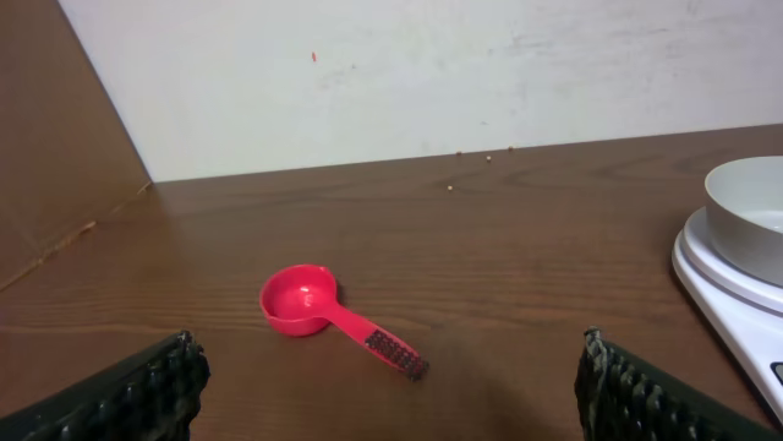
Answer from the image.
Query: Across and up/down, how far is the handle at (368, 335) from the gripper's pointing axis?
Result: left by 19mm and down by 136mm
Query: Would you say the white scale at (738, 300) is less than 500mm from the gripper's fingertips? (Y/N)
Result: Y
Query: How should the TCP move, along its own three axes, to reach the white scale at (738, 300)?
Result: right by 232mm, down by 93mm and forward by 144mm
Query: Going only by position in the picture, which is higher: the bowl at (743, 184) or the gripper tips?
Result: the bowl at (743, 184)
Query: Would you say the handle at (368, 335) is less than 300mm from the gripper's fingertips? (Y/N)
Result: Y
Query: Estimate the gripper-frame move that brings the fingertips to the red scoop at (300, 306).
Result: left by 83mm, down by 149mm and forward by 209mm
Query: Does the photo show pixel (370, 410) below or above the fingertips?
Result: below
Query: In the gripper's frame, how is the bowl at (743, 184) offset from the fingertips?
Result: right by 270mm, down by 36mm and forward by 216mm
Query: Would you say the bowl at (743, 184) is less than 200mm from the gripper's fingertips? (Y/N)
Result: N
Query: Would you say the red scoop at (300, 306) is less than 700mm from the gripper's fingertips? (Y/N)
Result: Y
